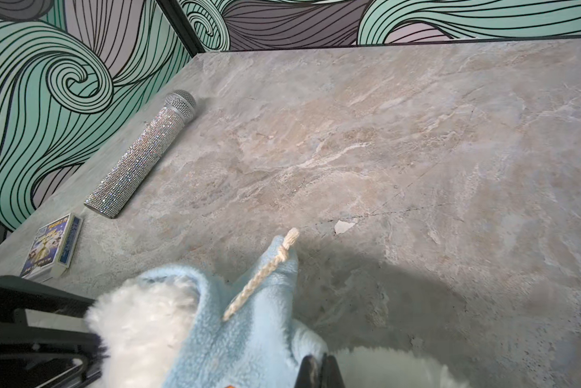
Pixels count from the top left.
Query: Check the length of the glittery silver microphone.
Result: 224 millimetres.
